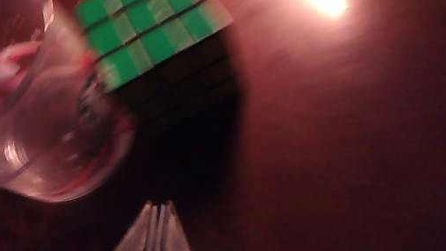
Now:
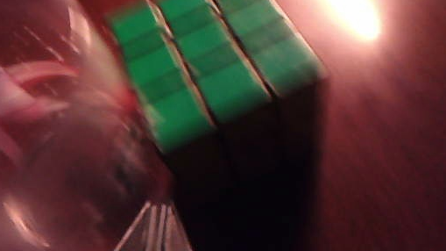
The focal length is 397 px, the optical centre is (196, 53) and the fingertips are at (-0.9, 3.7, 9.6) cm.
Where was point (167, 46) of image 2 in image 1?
[120, 25]
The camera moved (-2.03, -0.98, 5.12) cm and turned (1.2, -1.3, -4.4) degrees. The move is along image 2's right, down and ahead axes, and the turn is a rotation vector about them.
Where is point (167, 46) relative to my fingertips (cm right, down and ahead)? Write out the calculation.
In image 1: (120, 25)
Lens distortion: small
Corrected for the turn = (120, 25) rotated by (-1.2, 1.3, 4.4) degrees = (131, 28)
Parallax in x = 131 - 167 = -36 px
Pixels from centre = 131 - 196 = -65 px
Depth = (focal length · move right - pixels from centre · move ahead) / parallax = (397 · (-2.03) - (-65) · 5.12) / (-36) = (-805.91 - (-332.8)) / (-36) = -473.11 / (-36) = 13.1 cm
Right of the camera = (x - centre x) · depth / focal length = (167 - 196) · 13.1 / 397 = -1.0 cm
Down from the camera = (y - centre y) · depth / focal length = (46 - 53) · 13.1 / 397 = -0.2 cm
From the fingertips = (right, down, depth) - fingertips = (-1.0, -0.2, 13.1) - (-0.9, 3.7, 9.6) = (-0.1, -3.9, 3.5) cm
If I closed now, would that point be between the fingertips? no
